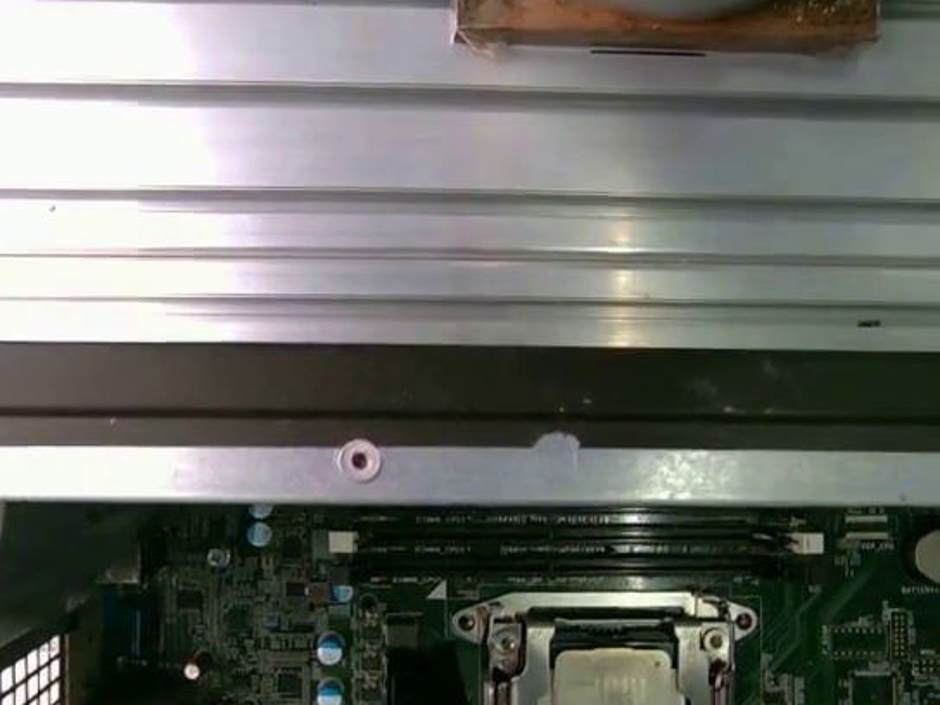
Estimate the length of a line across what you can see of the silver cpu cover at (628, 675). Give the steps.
Actual size ≈ 8.3 cm
Edge pixels: (480, 662), (732, 685)
Apparent size = √((732 − 480)² + (685 − 662)²) = 253 px
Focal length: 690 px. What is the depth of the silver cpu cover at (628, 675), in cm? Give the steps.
Distance = focal length × actual size ÷ apparent size = 690 × 8.3 ÷ 253 = 22.6 cm
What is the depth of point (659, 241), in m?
0.260
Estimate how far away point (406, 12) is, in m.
0.255
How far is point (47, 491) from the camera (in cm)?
7.8
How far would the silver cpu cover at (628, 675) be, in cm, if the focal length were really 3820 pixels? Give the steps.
Distance = focal length × actual size ÷ apparent size = 3820 × 8.3 ÷ 253 = 125.3 cm
